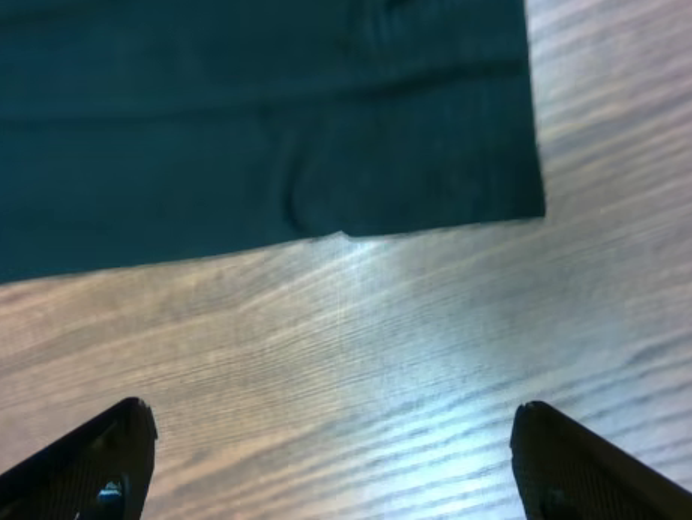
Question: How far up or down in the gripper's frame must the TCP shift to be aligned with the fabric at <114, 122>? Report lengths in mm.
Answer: up: 27 millimetres

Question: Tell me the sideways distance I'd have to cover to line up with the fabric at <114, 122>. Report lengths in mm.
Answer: left: 110 millimetres

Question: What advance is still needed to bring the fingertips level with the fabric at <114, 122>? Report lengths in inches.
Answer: 6.9 inches

